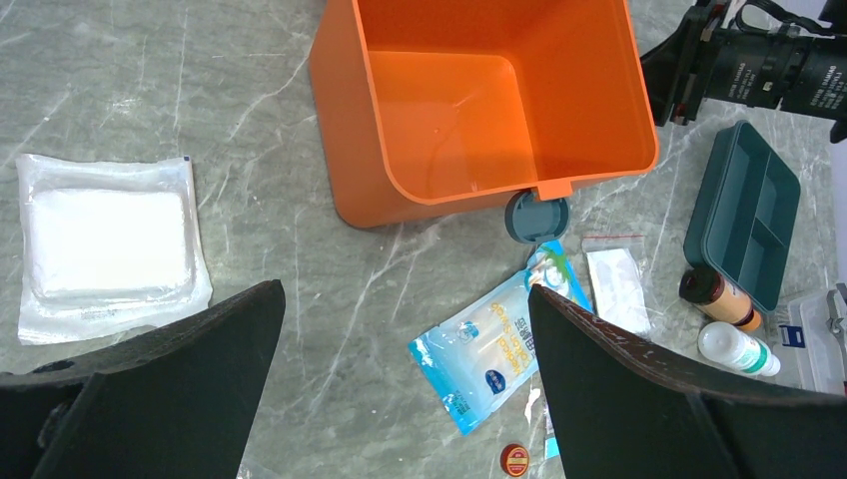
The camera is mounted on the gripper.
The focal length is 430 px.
Robot, is the blue packet near x=474, y=351 under 50 cm from your finger tips? Answer: yes
From this vantage point, how far off is the white gauze pack? No need to be exact. Answer: 25 cm
For alignment with the white gauze pack, would you move the gripper left or right? Answer: left
